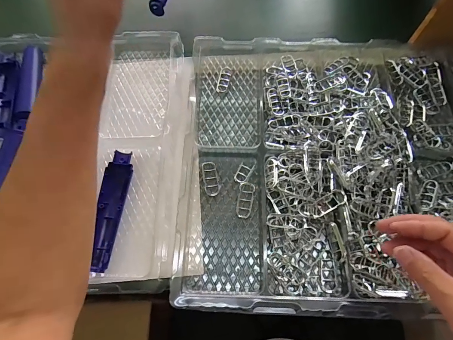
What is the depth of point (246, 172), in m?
0.419
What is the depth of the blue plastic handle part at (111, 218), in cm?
39.7
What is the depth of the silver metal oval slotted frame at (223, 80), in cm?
48.8
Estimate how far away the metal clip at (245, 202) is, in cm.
41.0
